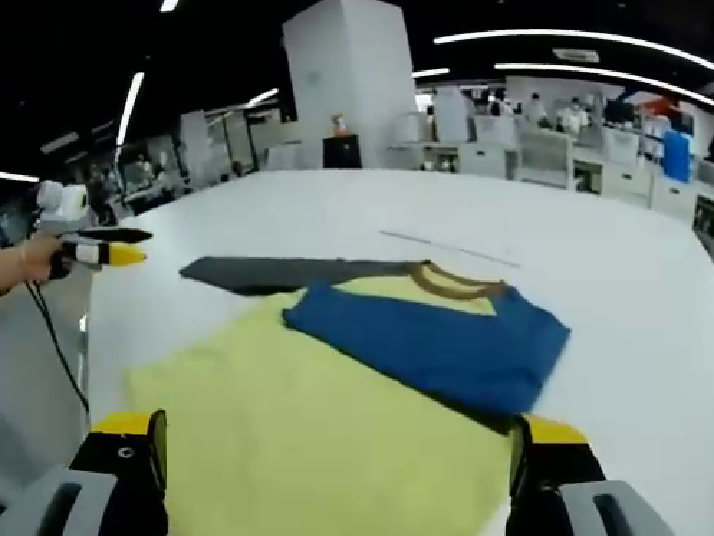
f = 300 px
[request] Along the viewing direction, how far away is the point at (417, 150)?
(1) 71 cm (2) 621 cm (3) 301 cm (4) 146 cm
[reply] 3
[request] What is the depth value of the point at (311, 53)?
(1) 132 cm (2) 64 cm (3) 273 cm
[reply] 3
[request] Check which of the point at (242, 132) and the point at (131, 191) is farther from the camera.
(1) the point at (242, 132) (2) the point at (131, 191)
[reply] 1
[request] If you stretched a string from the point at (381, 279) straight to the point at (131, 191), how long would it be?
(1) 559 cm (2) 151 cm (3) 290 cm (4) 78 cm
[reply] 1
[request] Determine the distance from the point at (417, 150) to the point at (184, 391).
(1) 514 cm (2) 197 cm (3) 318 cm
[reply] 3
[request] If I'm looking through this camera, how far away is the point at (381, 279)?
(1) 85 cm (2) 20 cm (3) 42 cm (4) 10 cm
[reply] 3
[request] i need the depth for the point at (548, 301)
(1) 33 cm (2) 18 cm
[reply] 1
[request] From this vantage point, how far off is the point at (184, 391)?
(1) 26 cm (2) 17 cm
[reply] 1
